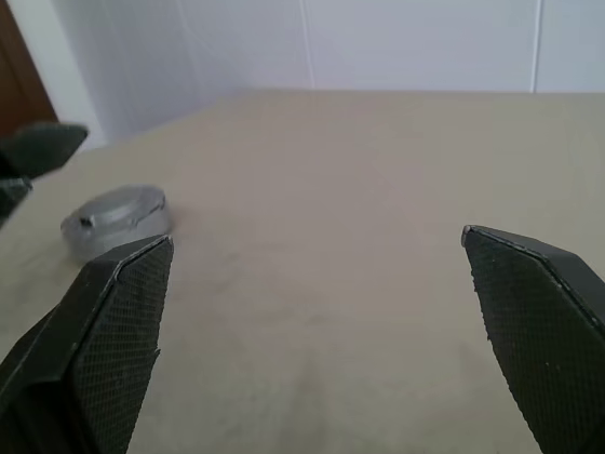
From the lens, the point at (525, 18) is about 54 centimetres away.
Measured from the camera, the point at (92, 321) is 6 centimetres away.
From where the picture was taken, the motor housing located at (113, 219) is about 34 centimetres away.
From where the picture was taken, the point at (25, 11) is about 95 centimetres away.
Seen from the camera, the point at (260, 278) lies at a depth of 29 centimetres.
The depth at the point at (298, 335) is 24 centimetres.
The point at (543, 374) is at a depth of 7 centimetres.
